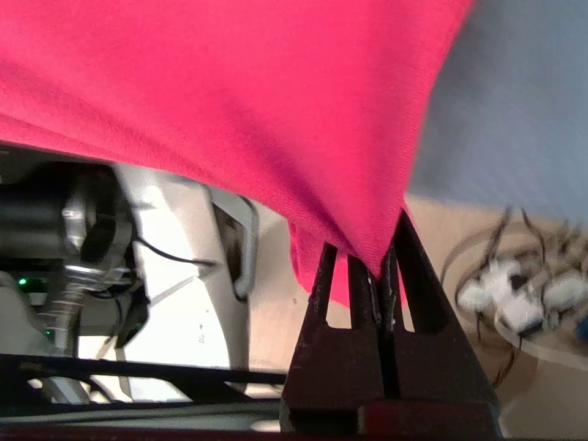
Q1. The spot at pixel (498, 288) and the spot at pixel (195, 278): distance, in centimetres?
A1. ~80.4 centimetres

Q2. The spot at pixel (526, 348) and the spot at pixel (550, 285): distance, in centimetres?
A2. ~25.8 centimetres

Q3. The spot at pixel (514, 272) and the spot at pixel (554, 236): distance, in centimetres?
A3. ~13.1 centimetres

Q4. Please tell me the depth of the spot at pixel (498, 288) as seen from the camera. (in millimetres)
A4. ~976 millimetres

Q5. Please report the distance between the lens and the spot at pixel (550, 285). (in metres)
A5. ~0.979 metres

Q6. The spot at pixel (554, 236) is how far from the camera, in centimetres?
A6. ~89.0 centimetres

